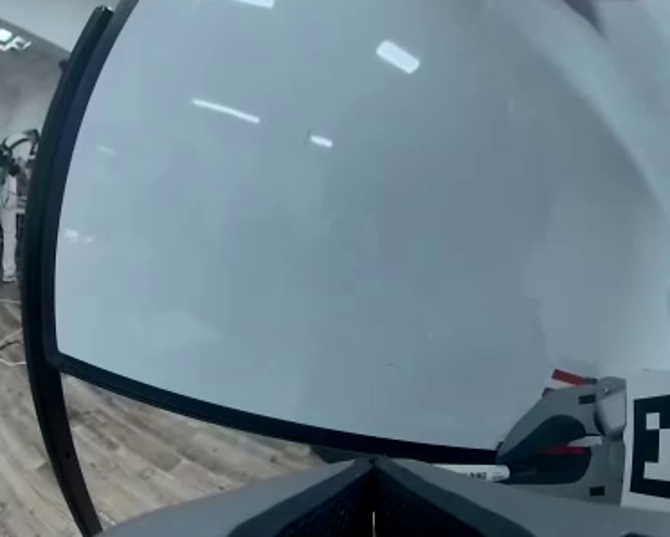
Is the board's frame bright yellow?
No, the board's frame is black.
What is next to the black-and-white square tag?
A grey gripper with red parts
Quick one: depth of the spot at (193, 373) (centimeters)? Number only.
21.2
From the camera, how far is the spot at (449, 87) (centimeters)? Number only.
19.6
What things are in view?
Whiteboard, wood-look floor, robot grippers, black-and-white square tag, white pen-like object
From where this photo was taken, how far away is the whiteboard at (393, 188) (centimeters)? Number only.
20.3
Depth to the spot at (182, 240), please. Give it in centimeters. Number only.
20.3
